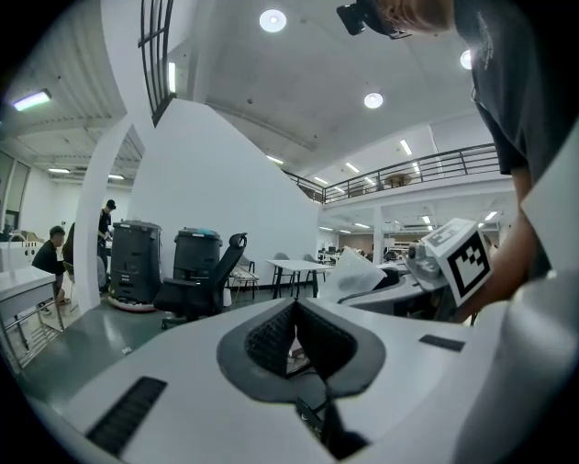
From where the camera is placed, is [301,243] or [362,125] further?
[362,125]

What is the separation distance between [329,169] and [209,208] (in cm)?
696.0

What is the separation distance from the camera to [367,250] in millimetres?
7230

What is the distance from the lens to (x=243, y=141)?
2.470 meters

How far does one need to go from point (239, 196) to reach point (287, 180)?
1.237 meters

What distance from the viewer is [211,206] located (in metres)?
2.146

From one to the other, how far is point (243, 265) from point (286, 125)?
5.894 metres

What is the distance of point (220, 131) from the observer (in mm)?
2185

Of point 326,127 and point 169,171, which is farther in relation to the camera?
point 326,127

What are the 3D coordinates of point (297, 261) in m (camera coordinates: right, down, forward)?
(0.126, 0.450, 2.084)

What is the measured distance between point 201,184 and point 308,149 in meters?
5.856

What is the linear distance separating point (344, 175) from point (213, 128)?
24.217 ft

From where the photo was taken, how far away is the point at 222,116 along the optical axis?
4492 millimetres

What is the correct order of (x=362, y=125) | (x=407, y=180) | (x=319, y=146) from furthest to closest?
(x=319, y=146)
(x=362, y=125)
(x=407, y=180)

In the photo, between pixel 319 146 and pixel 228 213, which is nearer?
pixel 228 213

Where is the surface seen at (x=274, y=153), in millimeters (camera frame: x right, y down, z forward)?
(-809, -4282, 6988)

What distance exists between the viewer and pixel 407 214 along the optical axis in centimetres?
396.5

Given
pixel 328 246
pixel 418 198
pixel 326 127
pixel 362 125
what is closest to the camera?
pixel 418 198

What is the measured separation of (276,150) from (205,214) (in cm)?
614.5

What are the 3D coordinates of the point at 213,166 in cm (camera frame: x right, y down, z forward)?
(-134.8, -115.4, 214.6)

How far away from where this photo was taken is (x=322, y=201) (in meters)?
6.102

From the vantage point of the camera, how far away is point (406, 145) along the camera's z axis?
14.145ft

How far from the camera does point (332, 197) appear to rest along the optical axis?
5.979 meters
